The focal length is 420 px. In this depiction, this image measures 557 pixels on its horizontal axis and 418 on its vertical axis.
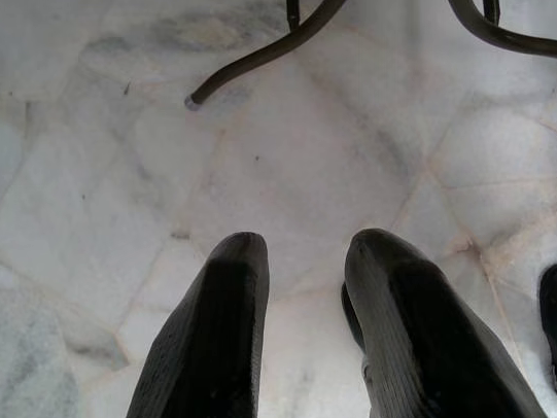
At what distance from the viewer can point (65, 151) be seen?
0.77 meters

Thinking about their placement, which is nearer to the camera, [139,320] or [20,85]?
[139,320]

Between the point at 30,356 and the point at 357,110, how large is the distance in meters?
0.70

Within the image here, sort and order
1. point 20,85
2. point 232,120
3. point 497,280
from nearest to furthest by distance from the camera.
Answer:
point 497,280, point 232,120, point 20,85

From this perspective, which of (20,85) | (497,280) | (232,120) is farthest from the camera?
(20,85)

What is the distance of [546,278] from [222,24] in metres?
0.66

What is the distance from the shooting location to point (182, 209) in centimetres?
70.8

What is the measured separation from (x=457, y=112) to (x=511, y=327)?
332 millimetres

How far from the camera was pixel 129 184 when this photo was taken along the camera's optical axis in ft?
2.40

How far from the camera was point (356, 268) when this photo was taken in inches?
3.70

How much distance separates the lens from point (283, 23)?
71.4 centimetres

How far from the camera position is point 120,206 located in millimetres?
729

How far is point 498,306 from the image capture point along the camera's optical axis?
0.61m

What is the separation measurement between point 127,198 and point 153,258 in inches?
4.61

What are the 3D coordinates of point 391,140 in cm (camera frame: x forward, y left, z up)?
(66.0, -17.8, 10.8)

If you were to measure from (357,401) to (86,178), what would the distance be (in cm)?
58.8

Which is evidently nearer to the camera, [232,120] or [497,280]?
[497,280]

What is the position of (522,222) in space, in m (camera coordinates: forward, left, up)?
(0.619, -0.362, -0.021)

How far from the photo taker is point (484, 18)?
0.49 m

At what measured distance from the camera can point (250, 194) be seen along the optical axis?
691mm

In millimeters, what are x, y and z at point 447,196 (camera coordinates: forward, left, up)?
(638, -257, 20)

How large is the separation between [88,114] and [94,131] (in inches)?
1.47
